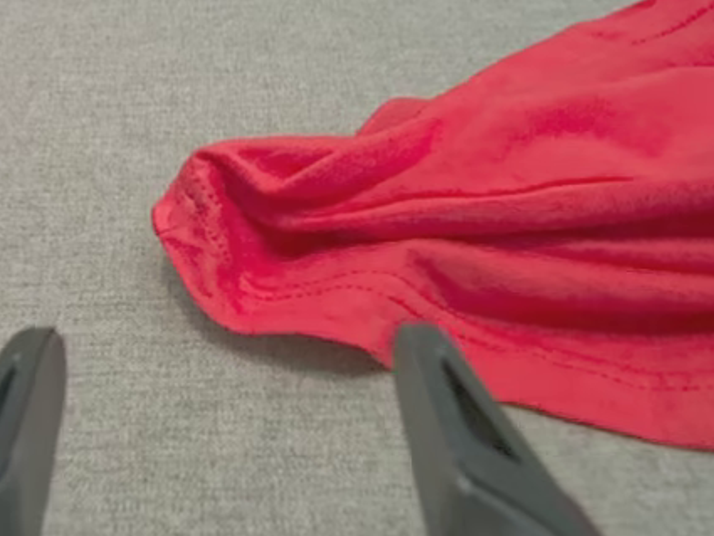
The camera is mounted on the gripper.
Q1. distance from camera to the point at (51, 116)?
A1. Around 22.4 cm

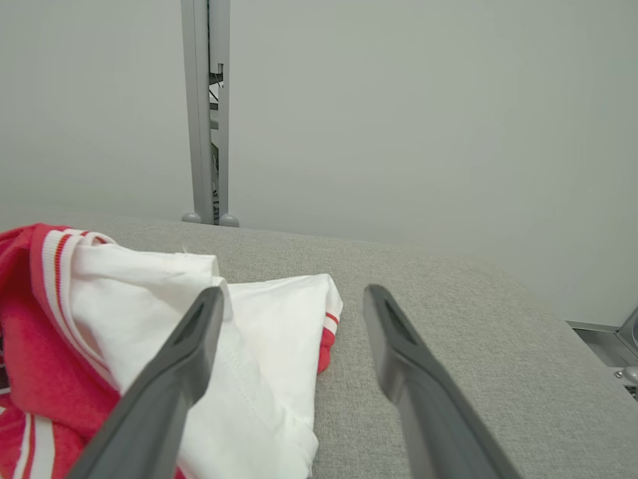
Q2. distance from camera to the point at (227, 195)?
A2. Around 67.9 cm

